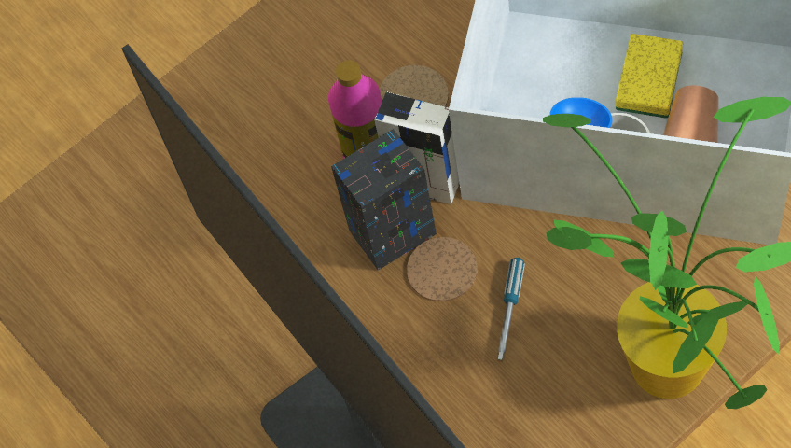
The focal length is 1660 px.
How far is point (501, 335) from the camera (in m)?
2.027
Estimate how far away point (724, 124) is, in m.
2.142
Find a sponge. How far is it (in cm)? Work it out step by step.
Position in the image: (649, 76)
Edge pixels: (622, 69), (675, 81)
Apparent size = √((675 − 622)² + (81 − 69)²) = 54 px
Physical size ≈ 7.1 cm
Distance from the camera = focal length × physical size ÷ apparent size = 1660 × 7.1 ÷ 54 = 218.3 cm
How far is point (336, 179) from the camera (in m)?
2.001
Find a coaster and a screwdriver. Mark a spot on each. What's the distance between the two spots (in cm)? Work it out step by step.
Coaster: at (441, 269), depth ≈ 208.7 cm
Screwdriver: at (510, 301), depth ≈ 204.3 cm
Offset across the image ≈ 9.2 cm
Depth offset = 208.7 − 204.3 = 4.4 cm
Straight-line distance = √(offset across the image² + depth offset²) = √(9.2² + 4.4²) = 10.2 cm
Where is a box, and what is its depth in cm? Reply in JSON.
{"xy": [423, 140], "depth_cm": 200.4}
